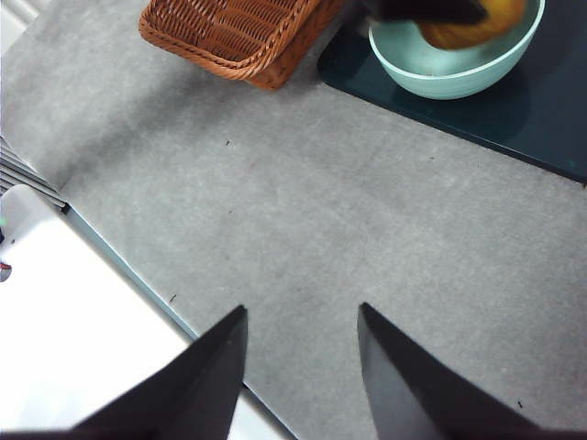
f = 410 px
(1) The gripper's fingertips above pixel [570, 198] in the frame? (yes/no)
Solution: No
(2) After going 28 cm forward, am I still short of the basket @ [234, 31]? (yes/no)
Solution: Yes
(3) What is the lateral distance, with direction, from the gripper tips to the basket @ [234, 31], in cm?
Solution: 7 cm to the left
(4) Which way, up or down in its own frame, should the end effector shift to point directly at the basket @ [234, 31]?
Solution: Up
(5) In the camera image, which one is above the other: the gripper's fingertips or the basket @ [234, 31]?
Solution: The basket @ [234, 31]
